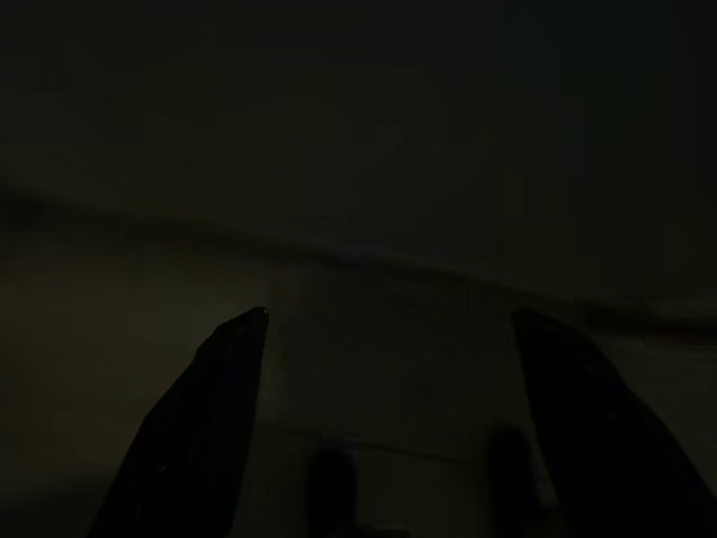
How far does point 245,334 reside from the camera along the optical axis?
0.320 feet

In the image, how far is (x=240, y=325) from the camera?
0.332 feet
